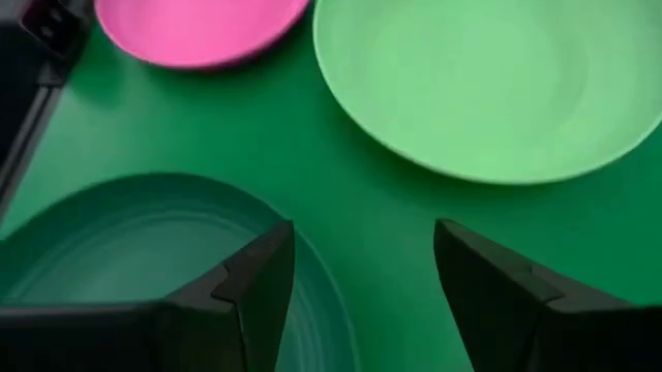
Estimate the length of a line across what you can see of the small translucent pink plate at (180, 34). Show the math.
Actual span: about 15.2 cm
Opposite edges: (108, 34), (282, 34)
Span in pixels = 282 - 108 = 174 px
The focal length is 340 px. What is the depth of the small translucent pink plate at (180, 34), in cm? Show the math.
Distance = focal length * actual span / span in pixels = 340 * 15.2 / 174 = 29.7 cm
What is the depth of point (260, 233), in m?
0.231
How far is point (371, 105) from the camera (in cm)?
24.4
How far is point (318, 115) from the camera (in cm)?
26.6
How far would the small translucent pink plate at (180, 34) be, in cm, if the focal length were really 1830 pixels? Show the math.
Distance = focal length * actual span / span in pixels = 1830 * 15.2 / 174 = 159.9 cm
